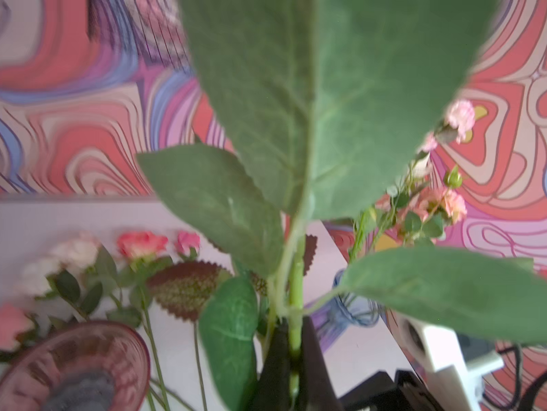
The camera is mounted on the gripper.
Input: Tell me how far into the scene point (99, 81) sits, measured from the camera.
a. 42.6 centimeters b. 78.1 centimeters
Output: a.
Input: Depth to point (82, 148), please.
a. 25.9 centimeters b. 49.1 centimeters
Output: b.
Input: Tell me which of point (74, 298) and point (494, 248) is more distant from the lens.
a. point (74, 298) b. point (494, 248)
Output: b.
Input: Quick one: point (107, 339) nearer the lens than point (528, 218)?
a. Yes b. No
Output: a.
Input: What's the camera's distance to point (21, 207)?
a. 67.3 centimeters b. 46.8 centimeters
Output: b.
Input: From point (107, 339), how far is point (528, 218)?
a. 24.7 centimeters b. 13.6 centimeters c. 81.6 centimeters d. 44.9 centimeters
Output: c.
